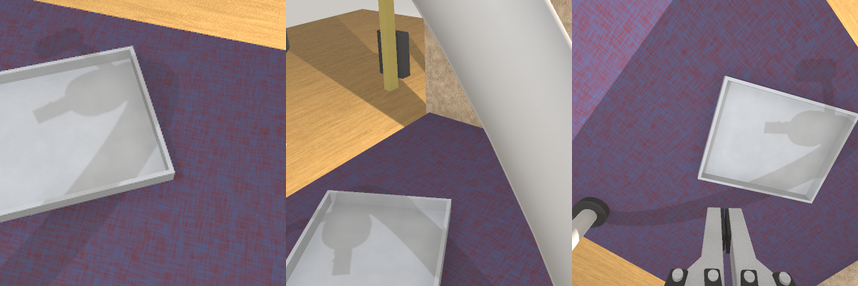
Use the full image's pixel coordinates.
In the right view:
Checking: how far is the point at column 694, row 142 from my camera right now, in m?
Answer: 0.424 metres
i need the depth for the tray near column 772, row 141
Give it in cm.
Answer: 42.9 centimetres
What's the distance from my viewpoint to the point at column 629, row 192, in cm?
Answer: 46.4 centimetres
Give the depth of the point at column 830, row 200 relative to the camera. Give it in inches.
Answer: 19.8 inches
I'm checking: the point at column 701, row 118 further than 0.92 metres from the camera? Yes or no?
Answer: No
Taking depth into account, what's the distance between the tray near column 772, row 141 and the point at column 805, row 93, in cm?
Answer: 12.8 centimetres
